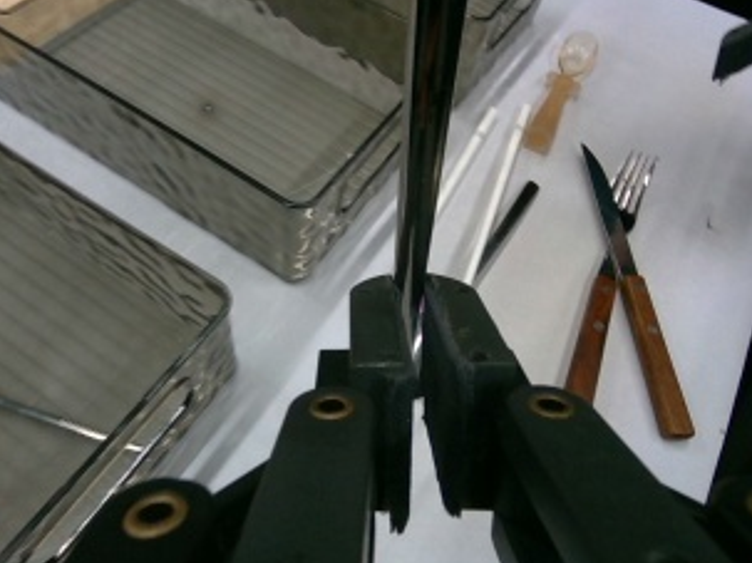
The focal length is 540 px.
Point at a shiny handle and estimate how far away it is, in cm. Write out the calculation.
Pixel: (661, 383)
Opposite edges: (625, 276), (679, 436)
Span in the image = √((679 - 625)² + (436 - 276)²) = 169 px
Physical span ≈ 9.6 cm
Distance = focal length · physical span / span in the image = 540 · 9.6 / 169 = 30.7 cm
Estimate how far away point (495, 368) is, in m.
0.074
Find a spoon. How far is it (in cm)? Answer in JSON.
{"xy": [579, 53], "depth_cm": 43.4}
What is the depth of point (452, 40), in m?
0.070
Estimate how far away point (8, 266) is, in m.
0.290
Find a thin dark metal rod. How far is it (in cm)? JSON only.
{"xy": [418, 172], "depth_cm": 8.1}
